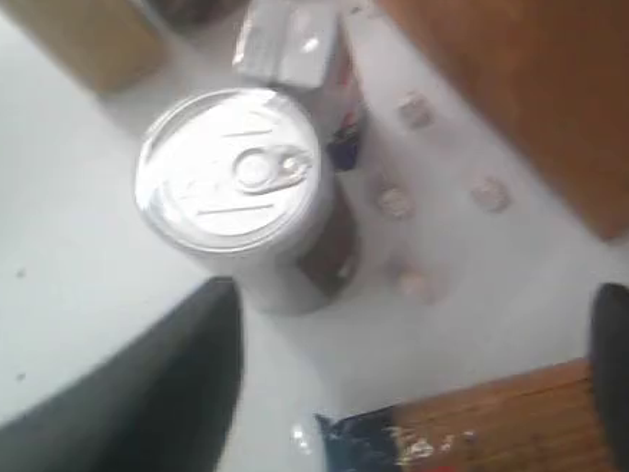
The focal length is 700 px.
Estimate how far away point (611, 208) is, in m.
0.355
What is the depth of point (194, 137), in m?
0.267
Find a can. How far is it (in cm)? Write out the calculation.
Location: (235, 180)
Edge pixels: (169, 241), (331, 168)
Span in the image = √((331 - 169)² + (241 - 168)²) = 178 px
True span ≈ 6.3 cm
Depth = focal length × true span / span in the image = 700 × 6.3 / 178 = 24.8 cm
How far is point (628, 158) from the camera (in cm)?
30.4
